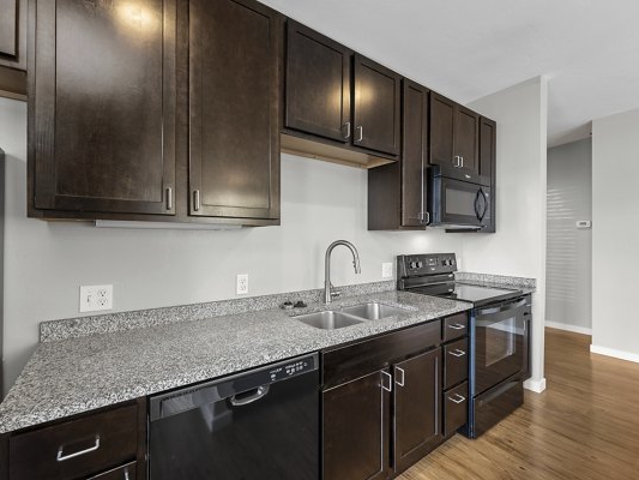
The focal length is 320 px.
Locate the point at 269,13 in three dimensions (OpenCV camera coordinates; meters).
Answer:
(-0.24, -1.10, 1.54)

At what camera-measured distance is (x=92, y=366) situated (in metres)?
1.05

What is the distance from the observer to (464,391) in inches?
81.7

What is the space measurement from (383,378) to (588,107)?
367cm

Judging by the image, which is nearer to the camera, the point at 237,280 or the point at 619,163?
the point at 237,280

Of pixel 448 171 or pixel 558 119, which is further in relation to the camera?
pixel 558 119

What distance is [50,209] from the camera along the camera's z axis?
1.06m

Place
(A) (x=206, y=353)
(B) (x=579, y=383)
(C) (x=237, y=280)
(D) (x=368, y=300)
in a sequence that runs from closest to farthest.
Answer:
(A) (x=206, y=353) < (C) (x=237, y=280) < (D) (x=368, y=300) < (B) (x=579, y=383)

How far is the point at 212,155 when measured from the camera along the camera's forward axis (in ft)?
4.49

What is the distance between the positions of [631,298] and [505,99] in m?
2.57

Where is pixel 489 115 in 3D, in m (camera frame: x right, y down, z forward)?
(1.66, -1.21, 3.09)

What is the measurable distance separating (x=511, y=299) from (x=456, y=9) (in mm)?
2002

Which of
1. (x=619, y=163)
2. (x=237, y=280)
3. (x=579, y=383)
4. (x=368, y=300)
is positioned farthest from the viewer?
(x=619, y=163)

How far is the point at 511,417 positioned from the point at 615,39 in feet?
9.14

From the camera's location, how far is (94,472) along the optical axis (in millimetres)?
881

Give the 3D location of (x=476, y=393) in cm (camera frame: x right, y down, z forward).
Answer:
(105, 102, 212)

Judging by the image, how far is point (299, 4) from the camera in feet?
6.07

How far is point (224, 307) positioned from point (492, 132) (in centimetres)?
281

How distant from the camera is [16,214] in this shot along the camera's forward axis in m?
1.26

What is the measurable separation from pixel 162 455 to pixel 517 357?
2.54 meters

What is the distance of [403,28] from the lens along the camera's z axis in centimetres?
206

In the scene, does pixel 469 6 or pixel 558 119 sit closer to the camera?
pixel 469 6

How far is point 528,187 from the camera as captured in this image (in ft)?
9.25
